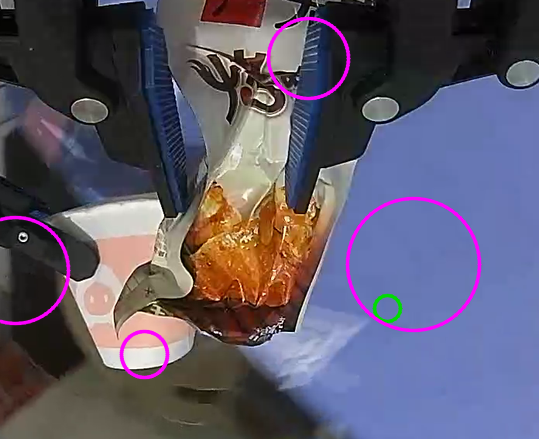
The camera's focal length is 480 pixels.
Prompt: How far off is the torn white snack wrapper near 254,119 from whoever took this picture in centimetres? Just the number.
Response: 12.3

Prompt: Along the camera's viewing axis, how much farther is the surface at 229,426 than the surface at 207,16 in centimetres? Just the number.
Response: 39.3

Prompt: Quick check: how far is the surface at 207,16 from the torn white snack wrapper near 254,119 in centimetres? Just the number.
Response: 3.0

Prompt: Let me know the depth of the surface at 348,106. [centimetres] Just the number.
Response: 8.6

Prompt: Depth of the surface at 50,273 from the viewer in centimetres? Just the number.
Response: 86.7

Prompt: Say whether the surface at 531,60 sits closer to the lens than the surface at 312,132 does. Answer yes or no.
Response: yes

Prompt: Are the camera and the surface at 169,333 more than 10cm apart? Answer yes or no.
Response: yes

